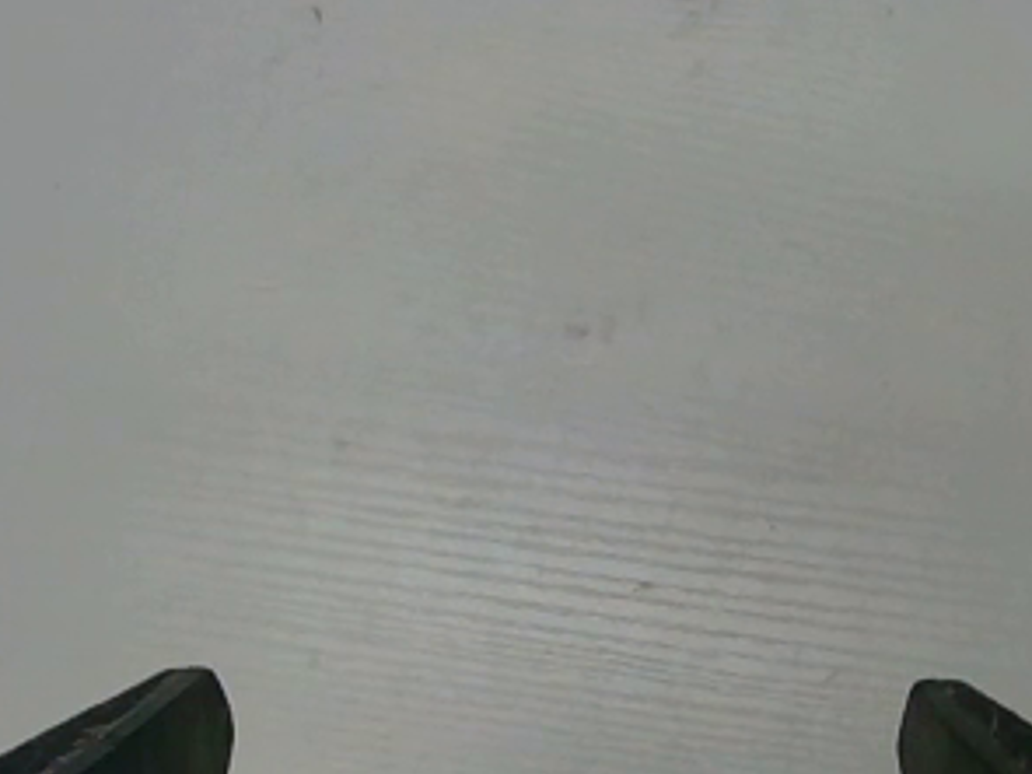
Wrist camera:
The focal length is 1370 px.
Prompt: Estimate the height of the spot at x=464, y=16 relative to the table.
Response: 0.0 cm

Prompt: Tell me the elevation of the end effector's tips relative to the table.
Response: 15.0 cm

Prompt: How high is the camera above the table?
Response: 30.0 cm

